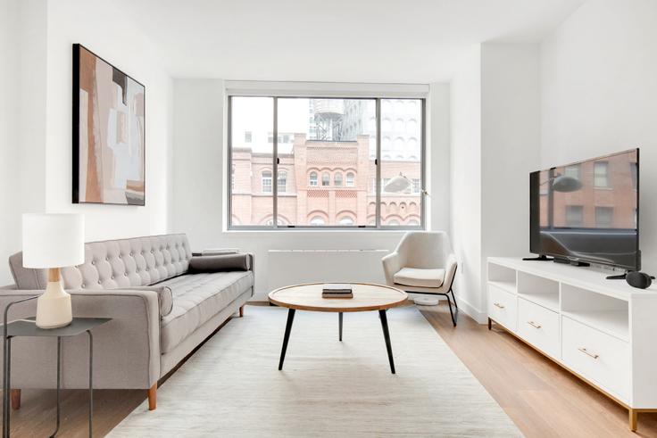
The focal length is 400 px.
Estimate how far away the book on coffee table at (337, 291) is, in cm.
281.2
